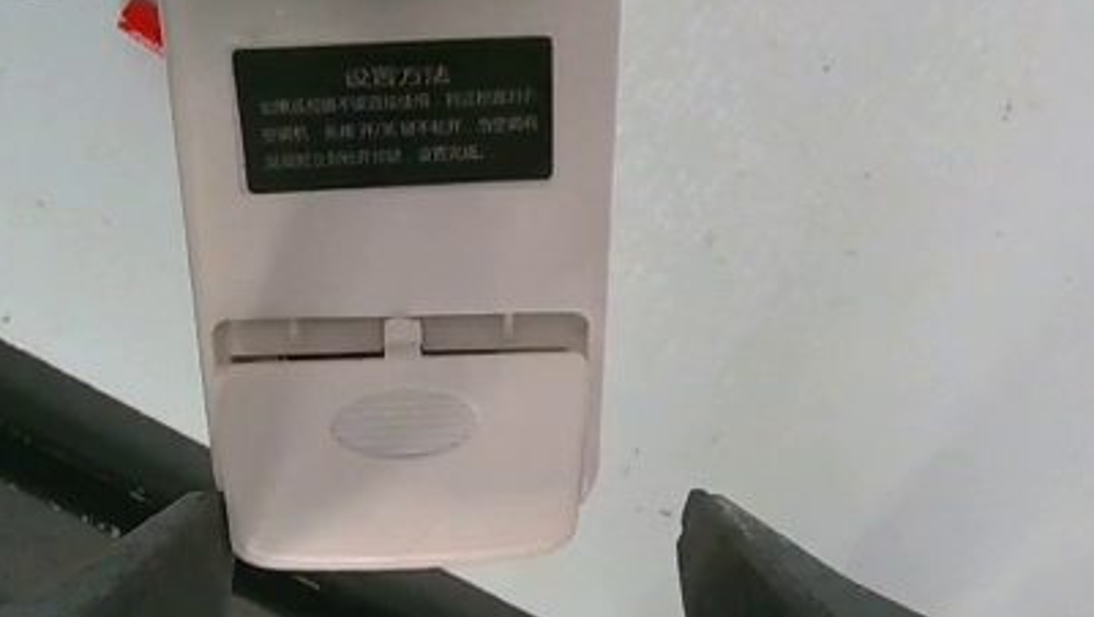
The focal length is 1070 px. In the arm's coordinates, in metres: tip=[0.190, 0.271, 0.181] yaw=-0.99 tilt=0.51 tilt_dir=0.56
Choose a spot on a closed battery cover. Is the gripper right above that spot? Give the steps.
Closed battery cover: at (399, 427)
Where the gripper would land: (453, 510)
Offset right in the picture ≈ -0.007 m
Offset up in the picture ≈ 0.014 m
Picture right, in the arm's axes = (cos(yaw), sin(yaw)) = (cos(-0.99), sin(-0.99)) = (0.549, -0.836)
Picture up, in the arm's axes = (-sin(yaw), cos(yaw)) = (0.836, 0.549)
Move = offset right · picture right + offset up · picture up = -0.007 · (0.549, -0.836) + 0.014 · (0.836, 0.549) = (0.008, 0.014) m
New position = tip + move = (0.190, 0.271) + (0.008, 0.014) = (0.198, 0.285) m
Distance to move = √(0.008² + 0.014²) = 0.016 m
Lined up (within 0.02 m)? 0.016 < 0.02, so yes
